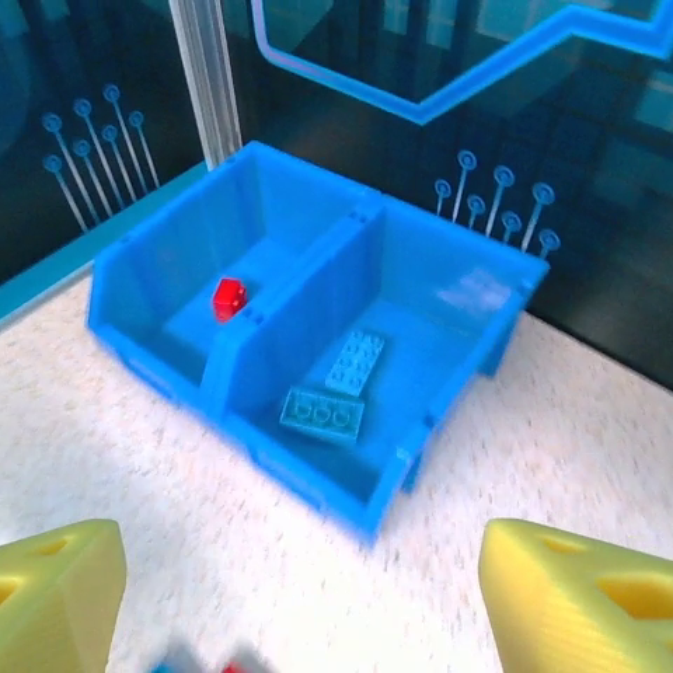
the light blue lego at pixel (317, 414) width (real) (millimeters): 38
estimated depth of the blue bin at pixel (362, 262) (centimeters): 48.7
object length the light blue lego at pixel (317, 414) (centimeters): 6.4
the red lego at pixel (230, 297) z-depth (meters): 0.525
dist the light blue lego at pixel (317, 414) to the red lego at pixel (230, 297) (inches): 5.8
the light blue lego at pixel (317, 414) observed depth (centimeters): 45.4
